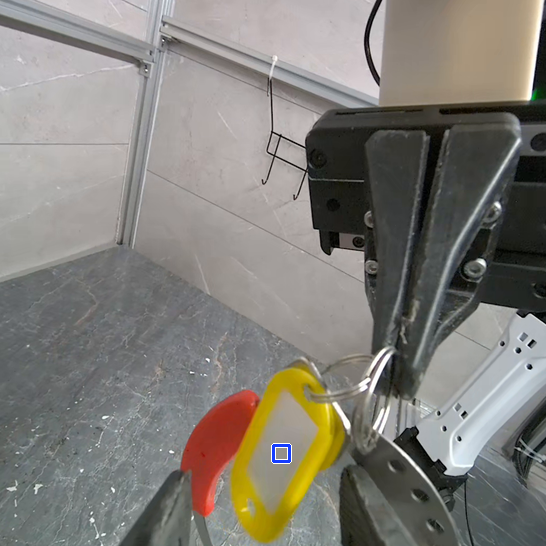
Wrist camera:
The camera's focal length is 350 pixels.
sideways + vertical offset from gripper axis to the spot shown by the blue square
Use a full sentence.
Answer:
Getting the TCP in line with the spot shown by the blue square takes 0.5cm to the right and 1.3cm up.
